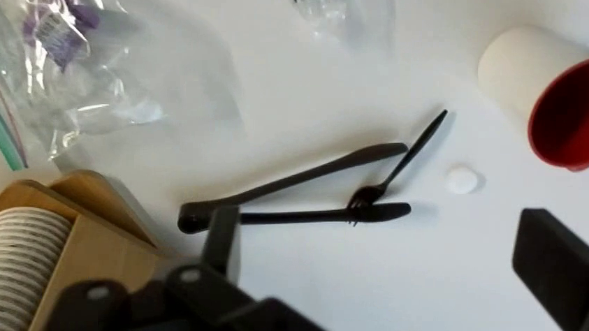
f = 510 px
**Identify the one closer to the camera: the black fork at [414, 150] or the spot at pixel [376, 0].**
the spot at pixel [376, 0]

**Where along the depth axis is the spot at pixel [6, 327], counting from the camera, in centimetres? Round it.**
Roughly 34 cm.

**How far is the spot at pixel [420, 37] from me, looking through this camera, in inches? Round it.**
Close to 17 in.

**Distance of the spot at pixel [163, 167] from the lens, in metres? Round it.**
Maybe 0.48 m.

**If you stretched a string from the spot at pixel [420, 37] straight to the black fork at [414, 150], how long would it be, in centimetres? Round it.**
Roughly 10 cm.

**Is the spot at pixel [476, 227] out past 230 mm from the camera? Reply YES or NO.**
YES.

